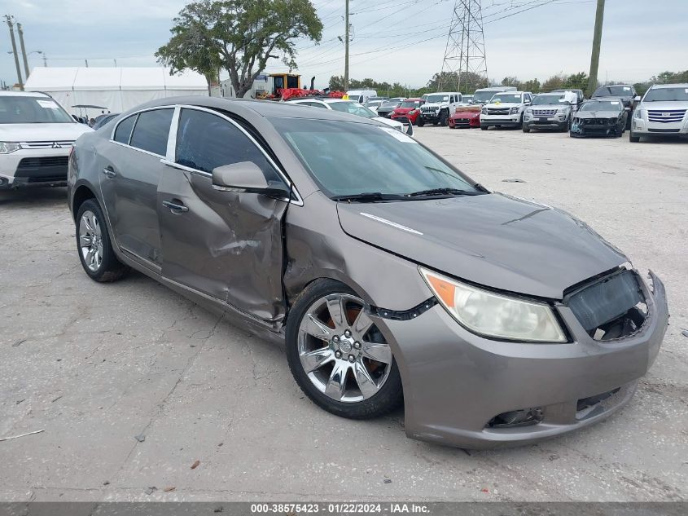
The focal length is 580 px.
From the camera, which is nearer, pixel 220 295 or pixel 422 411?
pixel 422 411

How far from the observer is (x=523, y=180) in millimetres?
11188

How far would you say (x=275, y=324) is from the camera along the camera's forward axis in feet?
10.7

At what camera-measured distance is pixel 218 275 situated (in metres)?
3.61

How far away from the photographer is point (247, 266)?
11.1 ft

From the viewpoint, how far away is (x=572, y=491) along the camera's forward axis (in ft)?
8.04

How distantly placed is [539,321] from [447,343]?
404 mm

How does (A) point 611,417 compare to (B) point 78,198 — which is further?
(B) point 78,198

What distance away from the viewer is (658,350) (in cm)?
286

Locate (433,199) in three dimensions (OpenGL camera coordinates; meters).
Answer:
(0.53, 0.35, -3.44)

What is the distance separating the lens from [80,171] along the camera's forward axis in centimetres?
516

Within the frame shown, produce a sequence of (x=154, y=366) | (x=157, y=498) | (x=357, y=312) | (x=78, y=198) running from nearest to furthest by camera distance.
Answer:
(x=157, y=498) → (x=357, y=312) → (x=154, y=366) → (x=78, y=198)

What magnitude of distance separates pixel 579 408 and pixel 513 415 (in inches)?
14.1

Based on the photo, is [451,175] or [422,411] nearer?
[422,411]

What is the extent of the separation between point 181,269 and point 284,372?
1035mm

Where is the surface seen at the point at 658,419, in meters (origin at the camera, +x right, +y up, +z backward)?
(1.61, -0.83, -2.98)

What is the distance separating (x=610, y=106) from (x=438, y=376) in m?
22.5

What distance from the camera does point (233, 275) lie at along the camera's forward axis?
11.5 ft

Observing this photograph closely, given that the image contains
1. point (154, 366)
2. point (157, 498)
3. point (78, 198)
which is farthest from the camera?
point (78, 198)

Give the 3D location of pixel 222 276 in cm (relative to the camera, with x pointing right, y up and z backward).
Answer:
(-75, -12, -358)

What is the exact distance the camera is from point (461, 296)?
2.49 metres

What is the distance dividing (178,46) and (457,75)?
93.4 feet

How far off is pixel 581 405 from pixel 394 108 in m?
32.9
